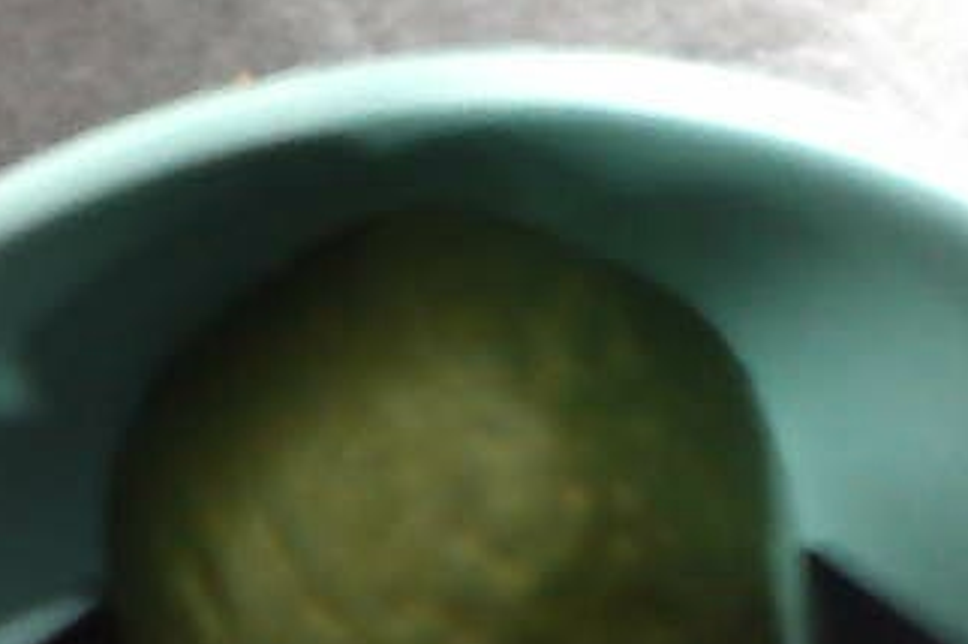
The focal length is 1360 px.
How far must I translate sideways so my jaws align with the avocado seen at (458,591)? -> From here, 0.3 centimetres left.
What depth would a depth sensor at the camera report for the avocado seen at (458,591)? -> Depth: 8.7 centimetres.
